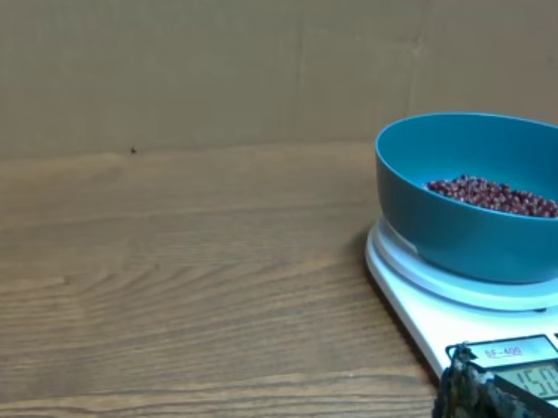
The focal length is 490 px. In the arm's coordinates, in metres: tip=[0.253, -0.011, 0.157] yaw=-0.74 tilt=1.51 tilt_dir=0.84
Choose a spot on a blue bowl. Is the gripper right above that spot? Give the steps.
Blue bowl: at (496, 246)
Spot straight below the gripper: below the picture
Gap right in the picture ~ 0.166 m
Gap up in the picture ~ 0.173 m
Picture right, in the arm's axes = (cos(yaw), sin(yaw)) = (cos(-0.74), sin(-0.74)) = (0.738, -0.674)
Picture up, in the arm's axes = (-sin(yaw), cos(yaw)) = (0.674, 0.738)
Move = gap right * picture right + gap up * picture up = 0.166 * (0.738, -0.674) + 0.173 * (0.674, 0.738) = (0.239, 0.016) m
New position = tip + move = (0.253, -0.011) + (0.239, 0.016) = (0.492, 0.005) m
Distance to move = sqrt(0.239**2 + 0.016**2) = 0.240 m
Lined up (within 0.02 m)? 0.240 >= 0.02, so no
